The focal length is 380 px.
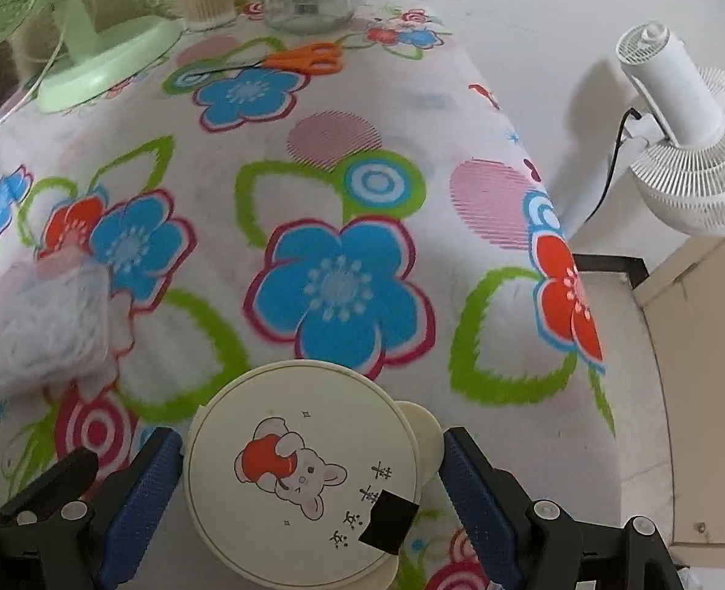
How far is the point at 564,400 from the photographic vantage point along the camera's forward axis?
0.476ft

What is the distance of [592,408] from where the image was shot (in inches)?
5.66

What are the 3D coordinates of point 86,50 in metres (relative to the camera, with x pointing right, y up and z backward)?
(-0.267, 0.269, -0.249)

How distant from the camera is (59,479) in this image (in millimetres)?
85

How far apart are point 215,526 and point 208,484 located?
0.046 ft

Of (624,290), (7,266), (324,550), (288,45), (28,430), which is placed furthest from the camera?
(624,290)

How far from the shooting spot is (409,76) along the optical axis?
0.248 meters

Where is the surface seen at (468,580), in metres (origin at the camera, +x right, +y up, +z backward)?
(0.046, -0.107, -0.110)

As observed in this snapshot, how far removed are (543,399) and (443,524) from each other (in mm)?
67

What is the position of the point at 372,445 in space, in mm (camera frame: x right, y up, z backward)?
(4, -45, -107)

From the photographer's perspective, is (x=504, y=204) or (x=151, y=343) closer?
(x=151, y=343)

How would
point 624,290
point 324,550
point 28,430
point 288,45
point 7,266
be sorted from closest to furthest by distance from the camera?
point 324,550 < point 28,430 < point 7,266 < point 288,45 < point 624,290

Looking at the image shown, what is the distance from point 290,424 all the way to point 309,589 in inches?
2.09

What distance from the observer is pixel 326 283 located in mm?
164

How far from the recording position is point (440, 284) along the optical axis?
167 millimetres

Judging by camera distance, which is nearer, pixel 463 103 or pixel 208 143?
pixel 208 143

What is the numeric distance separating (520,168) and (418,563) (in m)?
0.214

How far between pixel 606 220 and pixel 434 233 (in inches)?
37.57

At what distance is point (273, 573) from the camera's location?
0.284 ft

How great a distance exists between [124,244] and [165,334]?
64mm

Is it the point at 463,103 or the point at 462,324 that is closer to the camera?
the point at 462,324

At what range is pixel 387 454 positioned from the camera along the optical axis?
0.106m

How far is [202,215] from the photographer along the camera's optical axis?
0.180 metres
